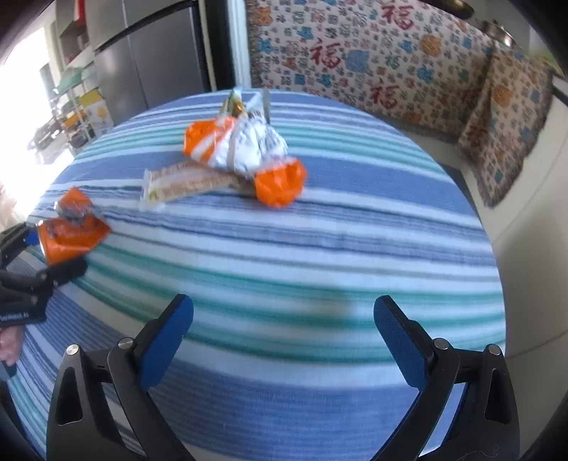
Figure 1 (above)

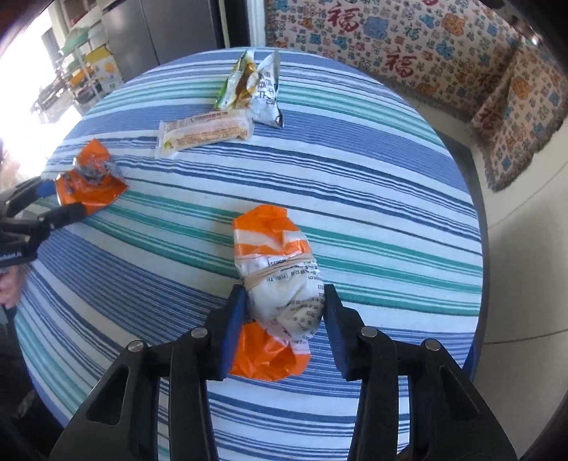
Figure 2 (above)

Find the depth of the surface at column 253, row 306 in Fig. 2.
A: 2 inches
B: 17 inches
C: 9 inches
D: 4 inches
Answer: D
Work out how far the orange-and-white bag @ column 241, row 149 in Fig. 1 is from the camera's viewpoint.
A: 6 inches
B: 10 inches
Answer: A
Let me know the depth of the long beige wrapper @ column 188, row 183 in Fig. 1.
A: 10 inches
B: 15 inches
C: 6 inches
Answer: C
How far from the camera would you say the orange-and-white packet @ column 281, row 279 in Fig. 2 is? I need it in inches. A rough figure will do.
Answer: 4 inches
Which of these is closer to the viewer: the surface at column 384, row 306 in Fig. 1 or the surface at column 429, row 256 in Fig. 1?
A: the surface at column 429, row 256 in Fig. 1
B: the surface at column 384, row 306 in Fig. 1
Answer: B
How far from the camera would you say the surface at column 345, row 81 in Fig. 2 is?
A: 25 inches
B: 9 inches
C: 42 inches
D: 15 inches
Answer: B
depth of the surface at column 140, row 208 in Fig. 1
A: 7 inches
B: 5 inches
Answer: A
